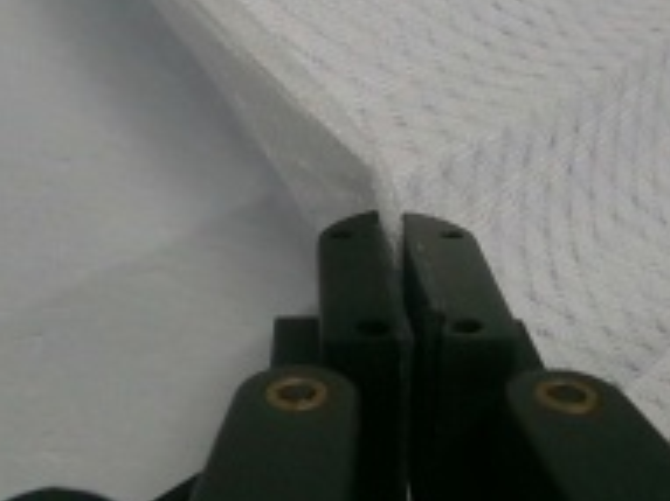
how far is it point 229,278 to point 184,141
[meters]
0.024 metres
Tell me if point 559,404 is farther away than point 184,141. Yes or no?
no
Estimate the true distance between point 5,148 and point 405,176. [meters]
0.062 metres
